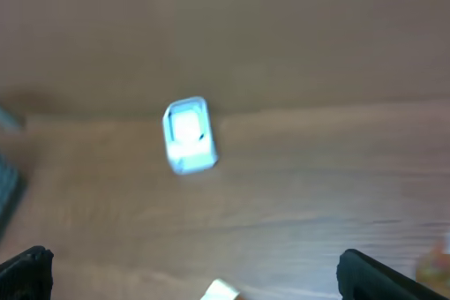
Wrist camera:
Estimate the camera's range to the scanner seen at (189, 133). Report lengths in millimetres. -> 573 millimetres
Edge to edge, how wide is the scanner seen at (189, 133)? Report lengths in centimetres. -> 9.8 centimetres
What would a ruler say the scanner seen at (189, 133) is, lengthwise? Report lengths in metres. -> 0.151 metres
